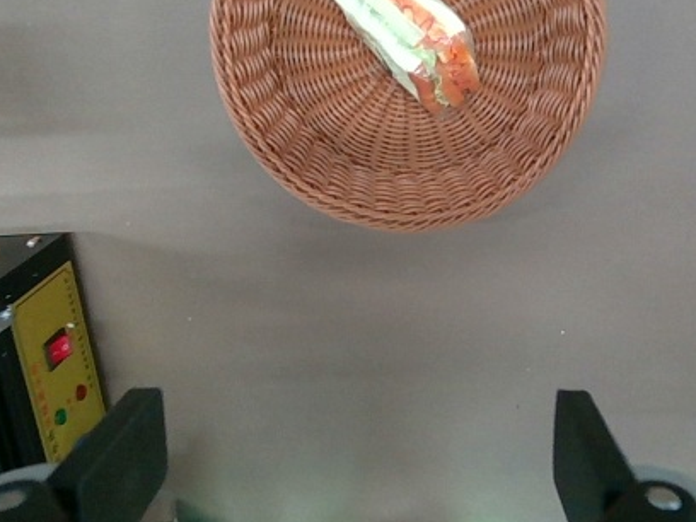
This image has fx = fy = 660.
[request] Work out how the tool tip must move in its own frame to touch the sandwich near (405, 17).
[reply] 0.8 cm right / 11.7 cm up / 29.2 cm forward
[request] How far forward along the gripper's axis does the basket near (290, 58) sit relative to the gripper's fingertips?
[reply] 39.5 cm
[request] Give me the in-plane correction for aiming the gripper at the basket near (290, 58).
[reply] 8.6 cm left / 9.3 cm up
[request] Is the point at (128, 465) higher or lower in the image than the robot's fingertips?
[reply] lower
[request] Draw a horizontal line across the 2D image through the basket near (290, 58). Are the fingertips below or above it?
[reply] below
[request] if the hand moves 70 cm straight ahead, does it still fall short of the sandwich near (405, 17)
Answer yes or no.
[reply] no
